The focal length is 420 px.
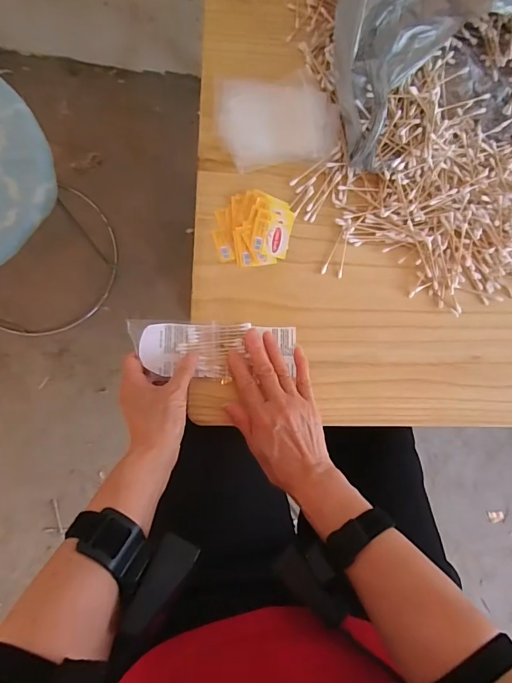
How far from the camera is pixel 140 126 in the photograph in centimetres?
92.7

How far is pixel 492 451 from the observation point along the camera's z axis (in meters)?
1.01

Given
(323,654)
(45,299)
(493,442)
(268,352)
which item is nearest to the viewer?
(323,654)

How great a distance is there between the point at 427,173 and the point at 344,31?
174mm

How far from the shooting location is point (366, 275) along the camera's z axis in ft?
1.60

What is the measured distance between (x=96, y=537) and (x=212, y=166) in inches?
14.99

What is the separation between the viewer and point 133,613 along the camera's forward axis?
29.0cm

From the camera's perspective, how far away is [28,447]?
33.69 inches

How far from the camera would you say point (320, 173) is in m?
0.48

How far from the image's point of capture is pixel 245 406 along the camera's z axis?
0.42 metres

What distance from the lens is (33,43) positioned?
0.82 metres

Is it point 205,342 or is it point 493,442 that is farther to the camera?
point 493,442

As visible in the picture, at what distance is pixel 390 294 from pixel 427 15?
0.31m

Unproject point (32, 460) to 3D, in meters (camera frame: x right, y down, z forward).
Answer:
(-0.462, 0.246, 0.862)

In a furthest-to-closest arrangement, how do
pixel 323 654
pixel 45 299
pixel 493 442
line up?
pixel 493 442 → pixel 45 299 → pixel 323 654

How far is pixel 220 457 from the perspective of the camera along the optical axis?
47.3cm

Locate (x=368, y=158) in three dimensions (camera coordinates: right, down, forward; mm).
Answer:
(125, -204, 463)

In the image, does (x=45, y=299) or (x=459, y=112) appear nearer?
(x=459, y=112)

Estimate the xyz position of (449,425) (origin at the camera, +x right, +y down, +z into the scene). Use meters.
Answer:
(0.225, 0.097, 0.485)

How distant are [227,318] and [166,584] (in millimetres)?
256

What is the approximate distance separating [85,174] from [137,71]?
0.26 meters

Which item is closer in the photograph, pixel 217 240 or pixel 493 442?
pixel 217 240

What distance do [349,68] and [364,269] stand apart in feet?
0.68
